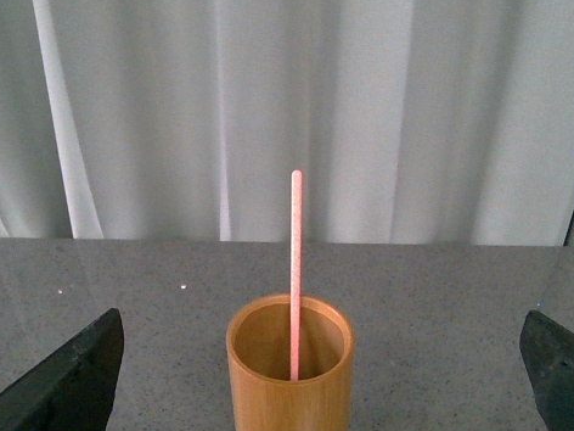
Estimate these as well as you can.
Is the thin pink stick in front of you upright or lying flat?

The pink stick is upright.

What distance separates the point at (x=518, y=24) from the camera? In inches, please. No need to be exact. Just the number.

20

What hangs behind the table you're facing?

A light grey curtain

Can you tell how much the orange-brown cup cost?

No, the photo can't show its price.

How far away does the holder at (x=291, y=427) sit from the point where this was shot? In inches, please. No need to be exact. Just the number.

12

